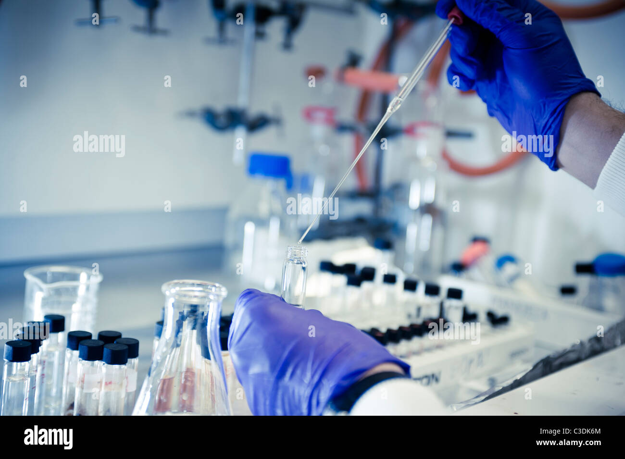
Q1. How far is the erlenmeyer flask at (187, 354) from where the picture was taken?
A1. about 489 millimetres

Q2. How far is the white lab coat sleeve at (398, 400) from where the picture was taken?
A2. about 438 millimetres

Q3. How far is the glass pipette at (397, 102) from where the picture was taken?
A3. about 609 millimetres

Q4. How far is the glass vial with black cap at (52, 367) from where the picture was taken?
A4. about 577 millimetres

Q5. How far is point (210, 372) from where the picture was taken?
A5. about 494 millimetres

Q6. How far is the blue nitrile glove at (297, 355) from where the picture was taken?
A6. about 483 millimetres

